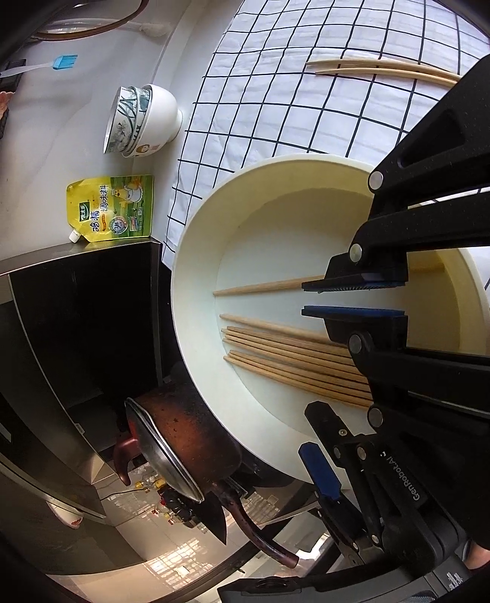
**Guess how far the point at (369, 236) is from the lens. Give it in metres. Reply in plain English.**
From the lens, the point at (369, 236) is about 0.069 metres away.

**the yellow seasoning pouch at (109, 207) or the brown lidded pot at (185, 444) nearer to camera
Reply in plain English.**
Between the yellow seasoning pouch at (109, 207) and the brown lidded pot at (185, 444), the one closer to the camera is the brown lidded pot.

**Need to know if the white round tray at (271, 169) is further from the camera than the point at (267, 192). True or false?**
False

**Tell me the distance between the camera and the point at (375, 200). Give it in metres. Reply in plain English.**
The range from the camera to the point at (375, 200) is 0.070 metres.

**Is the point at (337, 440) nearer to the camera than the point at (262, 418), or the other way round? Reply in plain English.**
The nearer to the camera, of the point at (262, 418) and the point at (337, 440), is the point at (337, 440).

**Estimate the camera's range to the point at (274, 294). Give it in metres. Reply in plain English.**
The point at (274, 294) sits 0.224 metres from the camera.

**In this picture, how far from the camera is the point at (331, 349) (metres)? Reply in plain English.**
Measured from the camera, the point at (331, 349) is 0.193 metres away.

